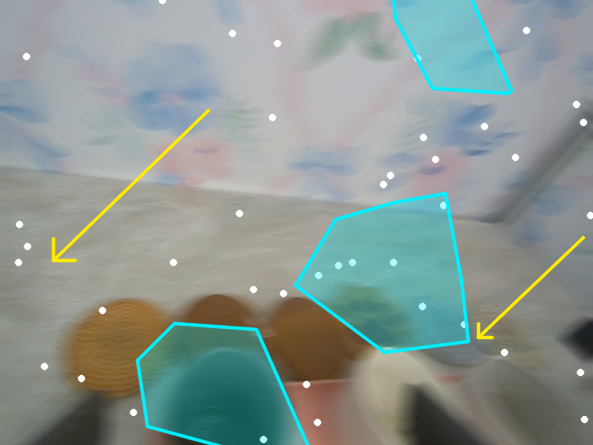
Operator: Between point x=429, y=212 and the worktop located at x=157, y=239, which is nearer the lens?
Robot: The worktop located at x=157, y=239 is nearer the lens.
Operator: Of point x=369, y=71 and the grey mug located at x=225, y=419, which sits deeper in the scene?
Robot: It would be point x=369, y=71.
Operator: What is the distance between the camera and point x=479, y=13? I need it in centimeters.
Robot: Point x=479, y=13 sits about 53.2 cm away.
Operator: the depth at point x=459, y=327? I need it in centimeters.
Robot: Approximately 47.2 cm.
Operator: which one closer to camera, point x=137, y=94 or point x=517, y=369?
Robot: The closer one is point x=517, y=369.
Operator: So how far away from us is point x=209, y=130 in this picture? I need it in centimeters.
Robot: 51.1 cm from the camera.
